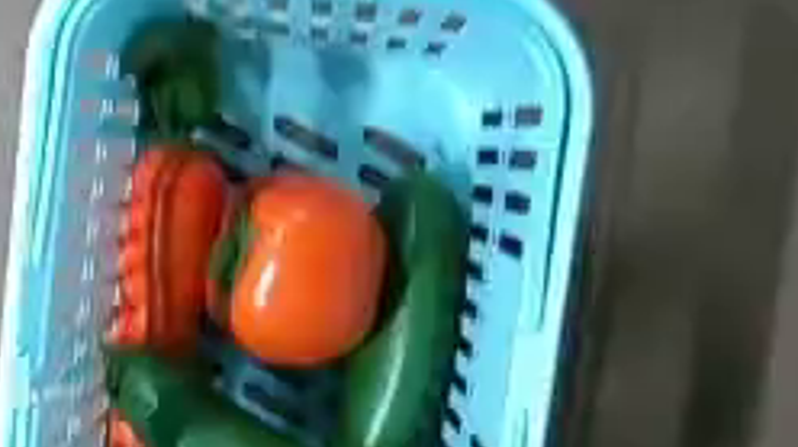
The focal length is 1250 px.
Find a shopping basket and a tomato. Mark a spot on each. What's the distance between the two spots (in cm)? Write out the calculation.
Shopping basket: at (516, 149), depth: about 49.4 cm
Tomato: at (300, 271), depth: about 51.7 cm
Gap across the image: about 9.8 cm
Depth gap = 51.7 - 49.4 = 2.3 cm
Straight-line distance = sqrt(gap across the image^2 + depth gap^2) = sqrt(9.8^2 + 2.3^2) = 10.1 cm
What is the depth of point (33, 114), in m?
0.430
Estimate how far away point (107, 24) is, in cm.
47.0
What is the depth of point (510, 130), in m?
0.510
